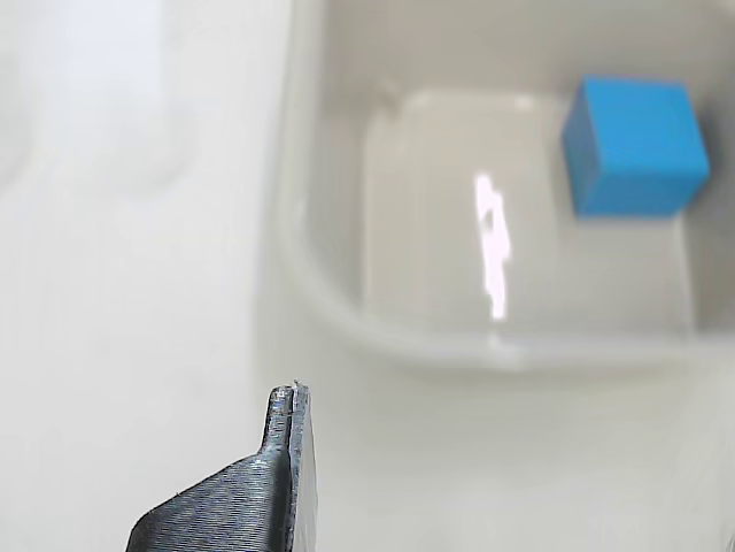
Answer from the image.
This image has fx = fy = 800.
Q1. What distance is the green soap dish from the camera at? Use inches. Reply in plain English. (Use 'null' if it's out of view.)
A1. null

